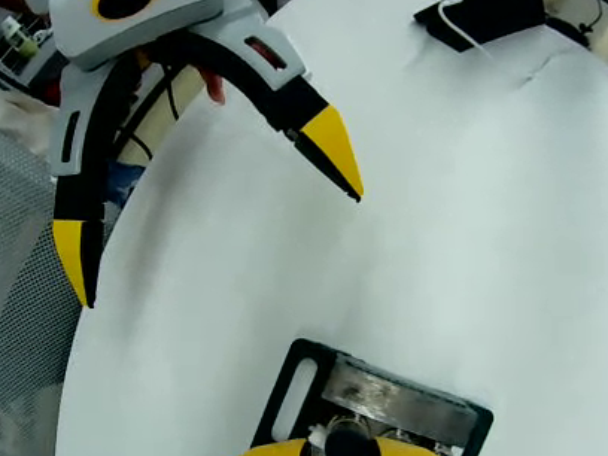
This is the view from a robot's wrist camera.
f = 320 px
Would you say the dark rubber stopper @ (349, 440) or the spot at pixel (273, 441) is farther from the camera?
The spot at pixel (273, 441), it's more distant.

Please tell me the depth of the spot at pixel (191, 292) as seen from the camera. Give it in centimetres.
I'd say 20.6 cm.

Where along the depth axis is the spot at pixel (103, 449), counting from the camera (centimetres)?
Around 17.2 cm.

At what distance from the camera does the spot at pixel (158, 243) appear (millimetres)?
Close to 226 mm.

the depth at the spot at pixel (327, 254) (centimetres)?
20.2 cm from the camera.

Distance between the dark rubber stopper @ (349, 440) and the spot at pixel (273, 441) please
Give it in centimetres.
I get 8.2 cm.

